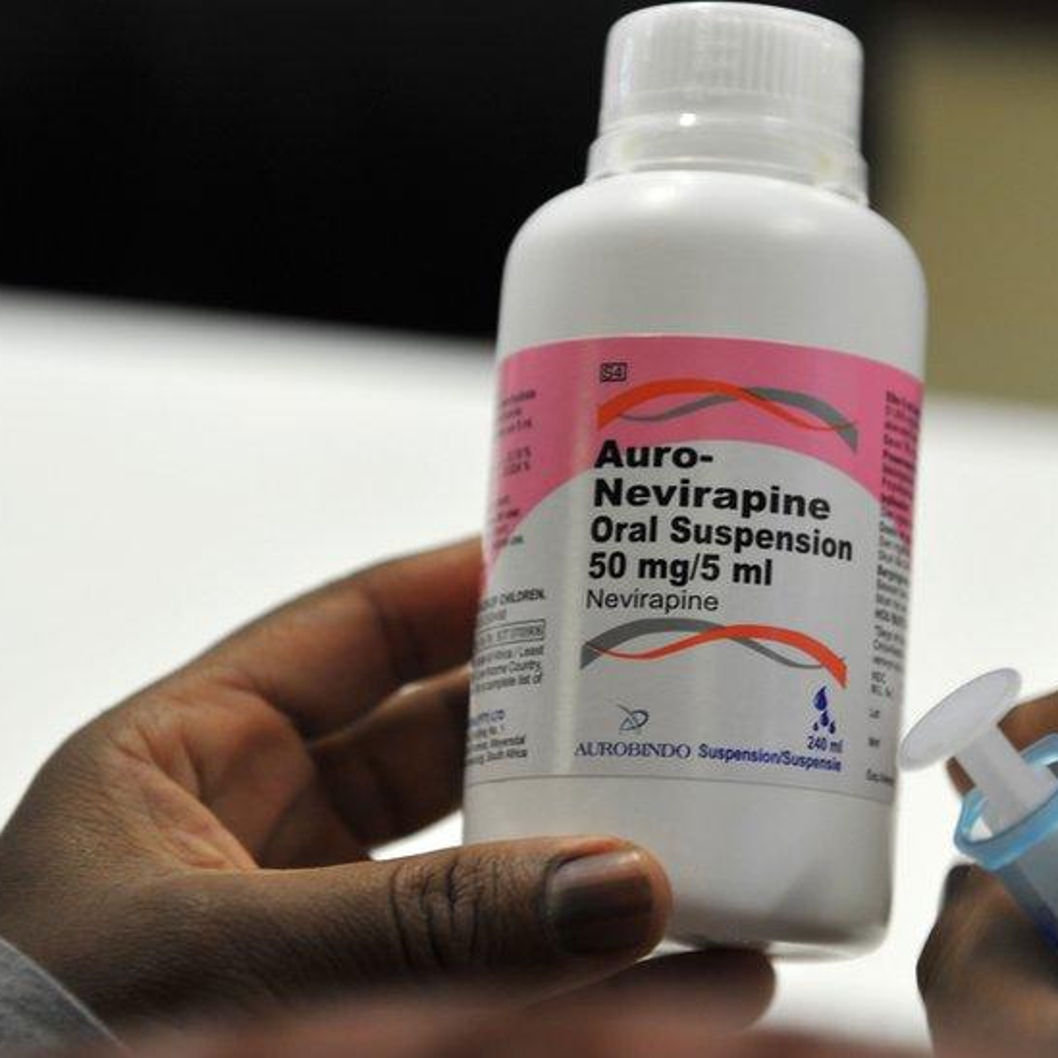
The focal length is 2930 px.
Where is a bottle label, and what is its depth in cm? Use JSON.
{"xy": [694, 563], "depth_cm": 45.5}
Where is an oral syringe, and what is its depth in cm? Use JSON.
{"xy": [1037, 823], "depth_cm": 45.5}
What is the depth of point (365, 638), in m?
0.582
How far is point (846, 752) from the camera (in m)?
0.466
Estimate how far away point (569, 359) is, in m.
0.467
